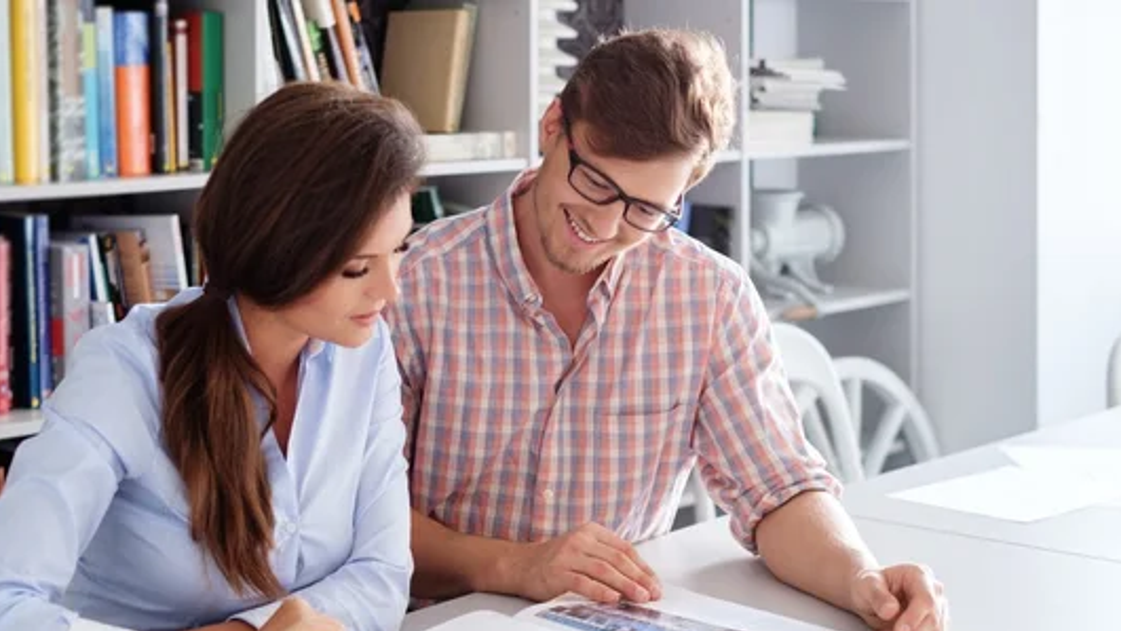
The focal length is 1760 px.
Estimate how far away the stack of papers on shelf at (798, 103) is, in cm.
355.5
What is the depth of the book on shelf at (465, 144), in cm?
294.3
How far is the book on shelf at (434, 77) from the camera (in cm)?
297.9
